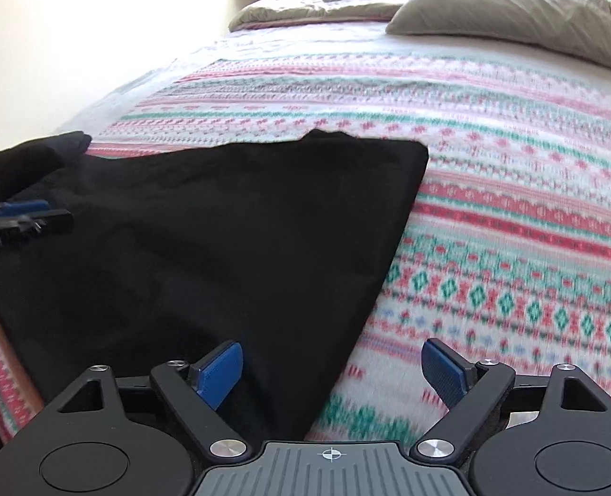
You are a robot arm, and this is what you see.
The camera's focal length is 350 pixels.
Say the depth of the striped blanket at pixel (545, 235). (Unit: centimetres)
19.8 centimetres.
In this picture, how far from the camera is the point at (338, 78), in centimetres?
48.8 centimetres.
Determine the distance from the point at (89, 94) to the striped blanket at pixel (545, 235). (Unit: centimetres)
178.2 centimetres.
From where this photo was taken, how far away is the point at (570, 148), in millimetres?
270 millimetres.
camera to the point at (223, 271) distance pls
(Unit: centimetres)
21.1 centimetres.
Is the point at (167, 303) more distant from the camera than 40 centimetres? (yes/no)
No.
